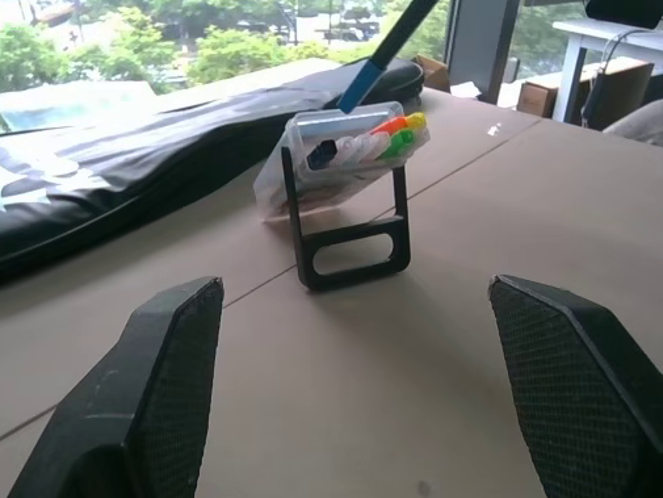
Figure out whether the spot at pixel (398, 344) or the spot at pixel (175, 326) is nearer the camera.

the spot at pixel (175, 326)

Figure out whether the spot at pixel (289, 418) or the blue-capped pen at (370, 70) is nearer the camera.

the spot at pixel (289, 418)

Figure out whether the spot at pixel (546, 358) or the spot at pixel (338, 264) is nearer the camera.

the spot at pixel (546, 358)

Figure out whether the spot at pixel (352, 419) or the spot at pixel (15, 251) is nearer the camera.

the spot at pixel (352, 419)

